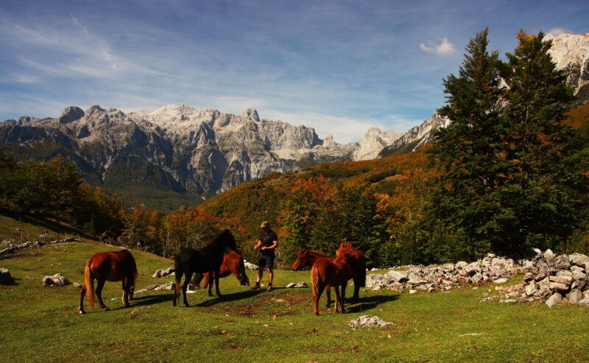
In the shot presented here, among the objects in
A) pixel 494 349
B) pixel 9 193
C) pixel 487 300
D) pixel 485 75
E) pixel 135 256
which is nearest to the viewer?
pixel 494 349

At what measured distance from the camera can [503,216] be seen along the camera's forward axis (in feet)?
55.7

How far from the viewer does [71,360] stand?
6.79m

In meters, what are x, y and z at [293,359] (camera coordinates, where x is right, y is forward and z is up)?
(-0.03, 6.76, -4.08)

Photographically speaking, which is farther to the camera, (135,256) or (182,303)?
(135,256)

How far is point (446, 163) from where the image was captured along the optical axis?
69.4ft

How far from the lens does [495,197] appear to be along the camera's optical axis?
1775cm

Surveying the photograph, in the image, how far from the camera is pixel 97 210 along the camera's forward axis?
65.4 metres

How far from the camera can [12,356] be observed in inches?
279

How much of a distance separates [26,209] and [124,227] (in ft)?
75.8

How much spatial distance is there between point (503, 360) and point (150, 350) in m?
7.78

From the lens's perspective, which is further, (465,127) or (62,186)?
(62,186)

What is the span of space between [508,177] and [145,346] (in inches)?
830

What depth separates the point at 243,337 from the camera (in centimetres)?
823

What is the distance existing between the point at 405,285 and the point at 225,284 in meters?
11.1

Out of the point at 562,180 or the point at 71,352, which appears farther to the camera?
the point at 562,180

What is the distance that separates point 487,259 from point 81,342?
20.8m

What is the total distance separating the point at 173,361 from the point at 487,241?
72.4ft

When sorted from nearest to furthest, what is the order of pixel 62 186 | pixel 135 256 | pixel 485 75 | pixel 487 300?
pixel 487 300 → pixel 485 75 → pixel 135 256 → pixel 62 186

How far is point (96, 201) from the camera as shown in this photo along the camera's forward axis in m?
68.6

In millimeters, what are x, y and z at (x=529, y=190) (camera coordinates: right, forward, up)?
(13760, 17250, -517)

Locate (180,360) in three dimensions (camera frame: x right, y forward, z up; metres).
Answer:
(-2.61, 6.72, -4.08)

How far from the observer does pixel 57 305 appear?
12766mm
